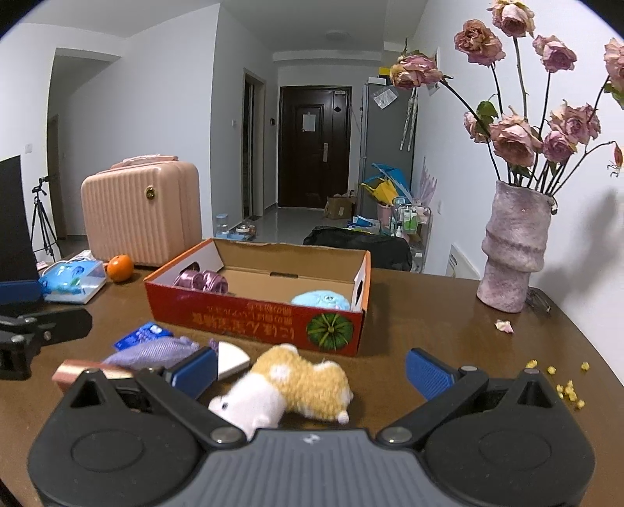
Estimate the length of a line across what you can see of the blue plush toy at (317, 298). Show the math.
Actual size ≈ 7.9 cm
Opposite edges: (296, 296), (349, 302)
Size in pixels = √((349 - 296)² + (302 - 296)²) = 53 px
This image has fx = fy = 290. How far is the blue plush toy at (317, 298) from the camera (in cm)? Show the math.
Depth = focal length · actual size / size in pixels = 290 · 7.9 / 53 = 43.2 cm
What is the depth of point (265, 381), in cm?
25.6
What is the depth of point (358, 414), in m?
0.28
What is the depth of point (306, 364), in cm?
27.7
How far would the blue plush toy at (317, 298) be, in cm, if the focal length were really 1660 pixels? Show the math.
Depth = focal length · actual size / size in pixels = 1660 · 7.9 / 53 = 247.4 cm
